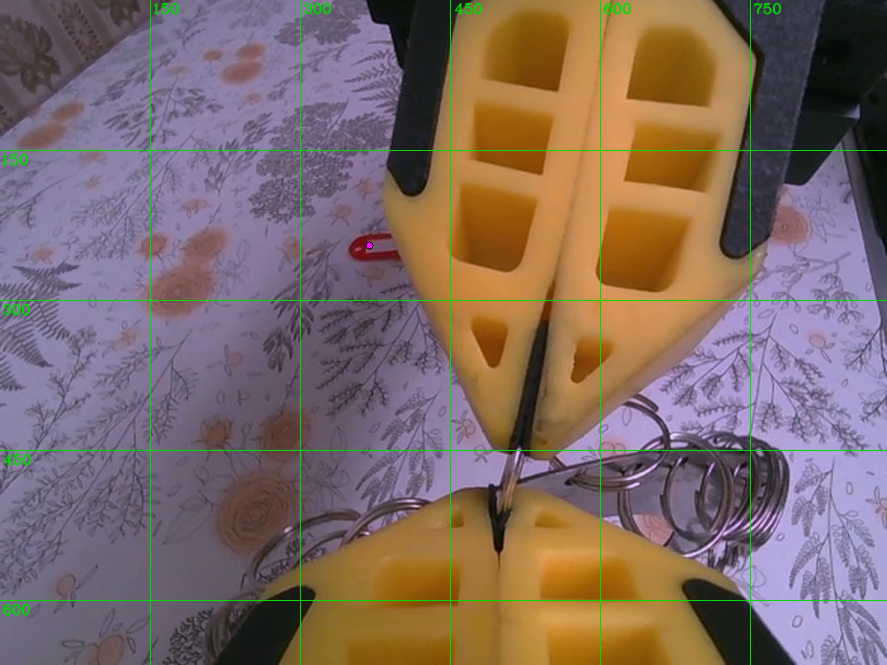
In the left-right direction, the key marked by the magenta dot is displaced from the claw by 8.2 cm left.
